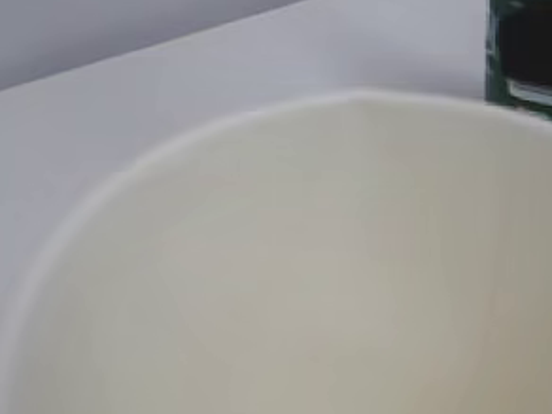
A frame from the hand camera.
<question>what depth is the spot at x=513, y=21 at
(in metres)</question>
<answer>0.303 m</answer>
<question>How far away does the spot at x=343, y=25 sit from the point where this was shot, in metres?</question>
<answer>0.461 m</answer>
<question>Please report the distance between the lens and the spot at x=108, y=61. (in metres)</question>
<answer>0.442 m</answer>
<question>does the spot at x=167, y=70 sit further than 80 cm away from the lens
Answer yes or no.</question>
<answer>no</answer>
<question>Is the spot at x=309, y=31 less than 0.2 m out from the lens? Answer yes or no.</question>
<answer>no</answer>
